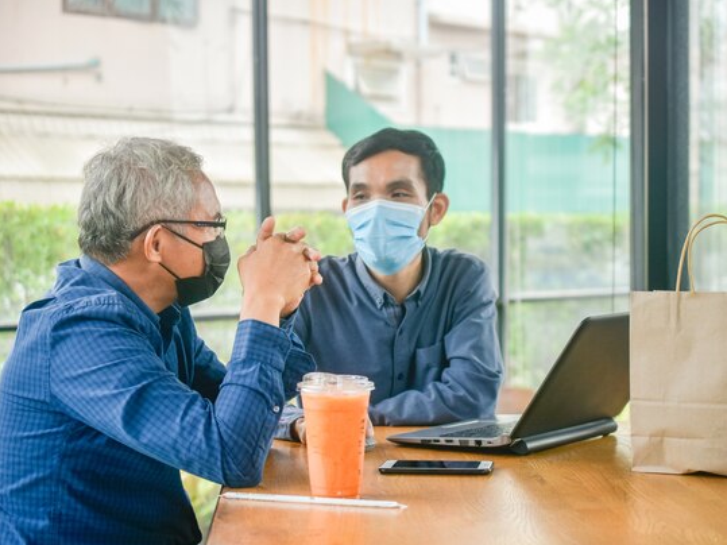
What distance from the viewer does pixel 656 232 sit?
118 inches

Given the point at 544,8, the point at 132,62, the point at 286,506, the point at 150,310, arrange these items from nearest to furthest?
the point at 286,506 → the point at 150,310 → the point at 132,62 → the point at 544,8

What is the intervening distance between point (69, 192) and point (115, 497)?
1.99 m

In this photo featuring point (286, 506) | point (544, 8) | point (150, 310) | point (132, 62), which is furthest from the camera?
point (544, 8)

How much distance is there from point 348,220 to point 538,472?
0.98 metres

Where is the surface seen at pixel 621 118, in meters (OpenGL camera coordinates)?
(0.88, 0.52, -3.43)

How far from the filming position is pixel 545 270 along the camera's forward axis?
4132 millimetres

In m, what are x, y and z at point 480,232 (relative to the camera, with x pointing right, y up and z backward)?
(0.47, 0.16, -4.05)

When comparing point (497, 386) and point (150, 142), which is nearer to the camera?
point (150, 142)

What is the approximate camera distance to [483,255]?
13.3ft

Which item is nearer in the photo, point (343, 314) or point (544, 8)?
point (343, 314)

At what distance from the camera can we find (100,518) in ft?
4.88

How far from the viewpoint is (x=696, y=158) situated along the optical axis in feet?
9.31

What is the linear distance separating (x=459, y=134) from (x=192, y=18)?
1167mm

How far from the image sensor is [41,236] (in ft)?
10.7

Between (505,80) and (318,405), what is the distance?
288 cm

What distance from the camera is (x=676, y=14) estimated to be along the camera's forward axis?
290 cm

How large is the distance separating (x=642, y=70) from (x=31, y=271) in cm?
200

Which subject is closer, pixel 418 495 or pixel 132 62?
pixel 418 495

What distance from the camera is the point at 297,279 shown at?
1630 mm

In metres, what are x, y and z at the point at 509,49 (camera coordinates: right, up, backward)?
(0.58, 0.89, -4.02)

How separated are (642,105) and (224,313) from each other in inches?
60.9

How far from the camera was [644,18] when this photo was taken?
2.98 metres
